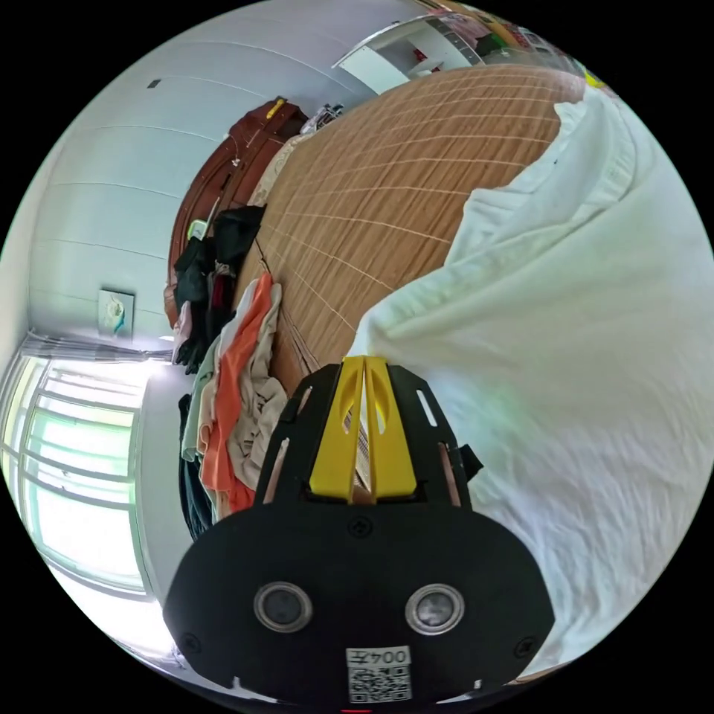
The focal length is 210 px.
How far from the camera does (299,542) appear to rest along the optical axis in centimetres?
4.1

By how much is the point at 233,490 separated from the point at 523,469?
406 millimetres

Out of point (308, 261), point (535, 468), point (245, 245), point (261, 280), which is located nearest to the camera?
point (535, 468)

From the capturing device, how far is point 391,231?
0.218 m

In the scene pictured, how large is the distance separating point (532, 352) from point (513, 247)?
77 mm

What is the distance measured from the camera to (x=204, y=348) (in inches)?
34.05

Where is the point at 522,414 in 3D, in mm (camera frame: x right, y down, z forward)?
(98, 31, 102)

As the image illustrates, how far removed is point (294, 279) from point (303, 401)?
1.222 feet

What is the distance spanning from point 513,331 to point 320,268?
29.8 cm

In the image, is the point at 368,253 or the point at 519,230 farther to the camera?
the point at 368,253

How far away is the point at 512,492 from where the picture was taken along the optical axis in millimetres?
94

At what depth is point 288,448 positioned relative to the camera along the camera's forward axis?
7.1 cm

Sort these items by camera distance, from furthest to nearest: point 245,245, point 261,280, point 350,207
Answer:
point 245,245
point 261,280
point 350,207

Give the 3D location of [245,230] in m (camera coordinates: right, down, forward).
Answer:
(-0.657, -0.765, 0.951)

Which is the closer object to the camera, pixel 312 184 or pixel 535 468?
pixel 535 468

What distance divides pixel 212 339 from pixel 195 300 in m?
0.311

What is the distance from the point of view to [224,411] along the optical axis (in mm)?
309

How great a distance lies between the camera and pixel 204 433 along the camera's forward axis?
0.914 ft

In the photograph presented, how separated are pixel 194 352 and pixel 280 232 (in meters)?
0.742

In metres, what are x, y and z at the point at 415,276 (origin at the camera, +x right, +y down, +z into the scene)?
(0.053, -0.085, 0.190)

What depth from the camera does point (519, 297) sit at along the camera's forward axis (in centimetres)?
11.4

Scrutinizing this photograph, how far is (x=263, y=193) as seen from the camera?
41.97 inches

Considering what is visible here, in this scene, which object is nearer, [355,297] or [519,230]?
[519,230]
